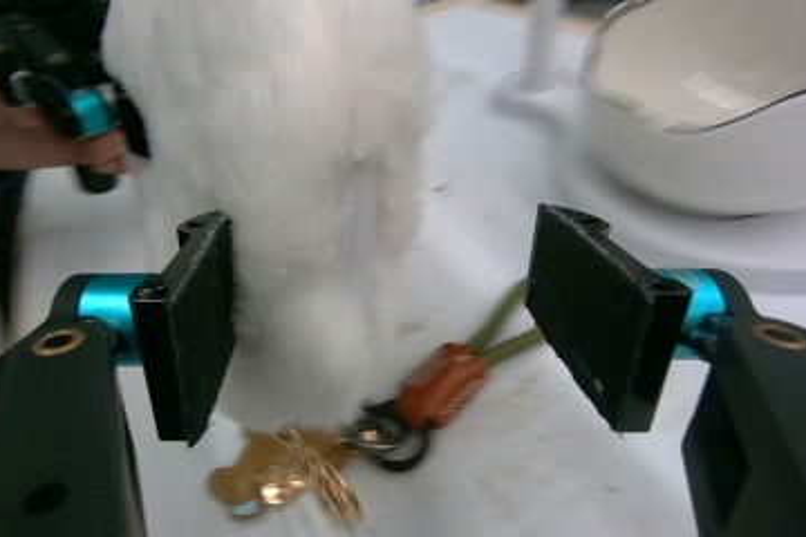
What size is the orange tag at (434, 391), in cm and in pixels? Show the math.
Physical span ≈ 3.9 cm
Edge pixels: (404, 422), (472, 354)
Span in the image = sqrt((472 - 404)^2 + (422 - 354)^2) = 96 px
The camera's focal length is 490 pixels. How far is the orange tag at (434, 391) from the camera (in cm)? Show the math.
Depth = focal length * physical span / span in the image = 490 * 3.9 / 96 = 19.9 cm
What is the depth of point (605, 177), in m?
0.26
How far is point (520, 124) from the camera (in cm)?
33.8
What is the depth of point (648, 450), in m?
0.17
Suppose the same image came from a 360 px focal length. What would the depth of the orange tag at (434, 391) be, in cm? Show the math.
Depth = focal length * physical span / span in the image = 360 * 3.9 / 96 = 14.6 cm
